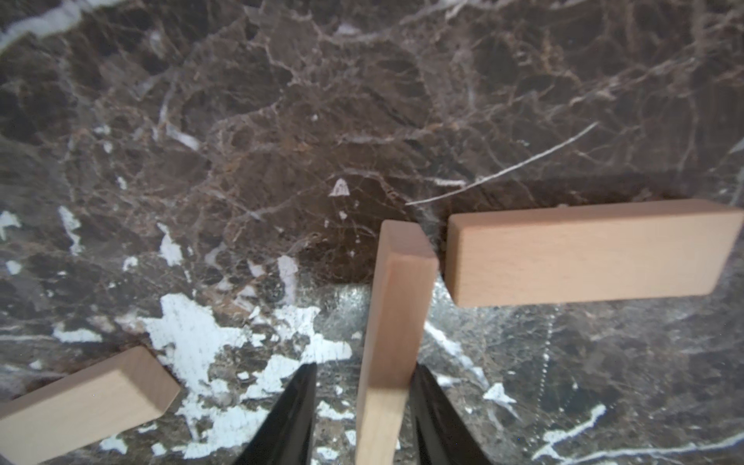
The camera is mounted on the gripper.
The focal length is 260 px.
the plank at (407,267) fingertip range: 0.047 metres
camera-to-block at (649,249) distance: 0.085 metres
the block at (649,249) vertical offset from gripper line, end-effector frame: 0.045 metres up
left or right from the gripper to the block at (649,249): right
